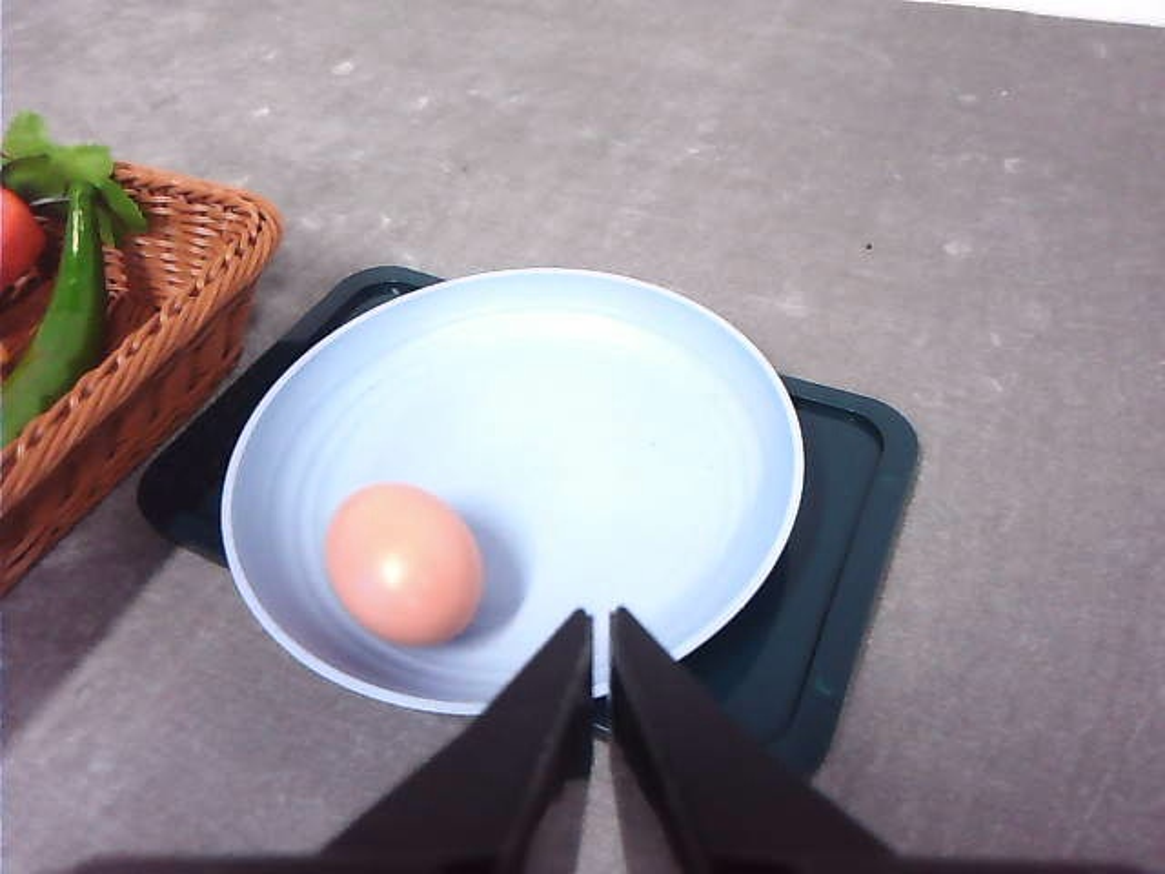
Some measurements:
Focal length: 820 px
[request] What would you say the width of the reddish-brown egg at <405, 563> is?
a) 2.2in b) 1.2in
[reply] a
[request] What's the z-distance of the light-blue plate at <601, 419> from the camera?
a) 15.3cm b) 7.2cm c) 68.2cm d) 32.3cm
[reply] d
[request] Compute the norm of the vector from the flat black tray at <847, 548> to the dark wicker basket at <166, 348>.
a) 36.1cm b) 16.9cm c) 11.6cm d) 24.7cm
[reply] d
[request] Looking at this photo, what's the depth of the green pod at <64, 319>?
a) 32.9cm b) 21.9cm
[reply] a
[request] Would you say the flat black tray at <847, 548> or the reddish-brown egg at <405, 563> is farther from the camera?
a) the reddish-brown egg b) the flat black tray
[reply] b
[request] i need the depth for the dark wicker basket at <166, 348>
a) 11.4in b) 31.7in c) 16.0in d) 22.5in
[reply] a
